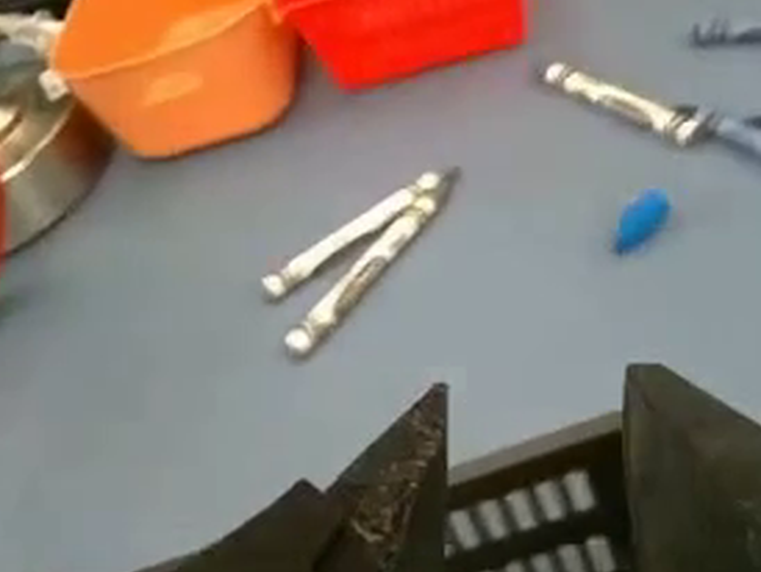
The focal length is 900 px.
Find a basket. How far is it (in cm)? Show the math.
Position in the image: (173, 51)
Edge pixels: (55, 68), (271, 6)
Span in pixels = √((271 − 55)² + (68 − 6)²) = 225 px
Actual span ≈ 10.3 cm
Depth = focal length × actual span / span in pixels = 900 × 10.3 / 225 = 41.2 cm
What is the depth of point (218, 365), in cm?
32.2
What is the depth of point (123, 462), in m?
0.30
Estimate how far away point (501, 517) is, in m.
0.21
